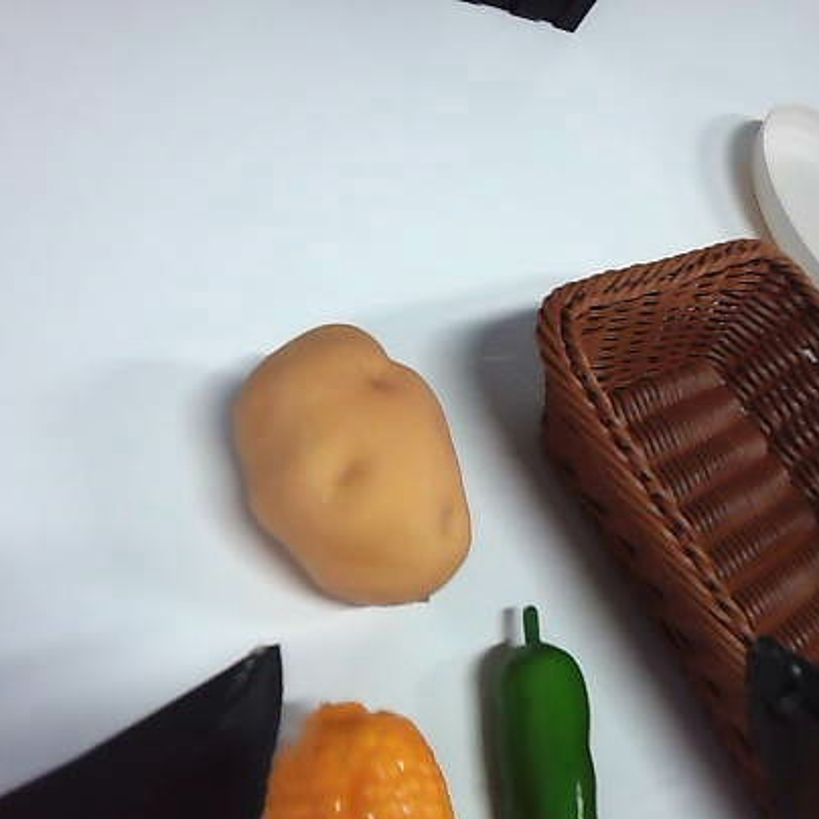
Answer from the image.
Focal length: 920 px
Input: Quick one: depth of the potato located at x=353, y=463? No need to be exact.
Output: 0.27 metres
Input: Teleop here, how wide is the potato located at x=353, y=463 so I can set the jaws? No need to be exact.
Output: 0.07 metres
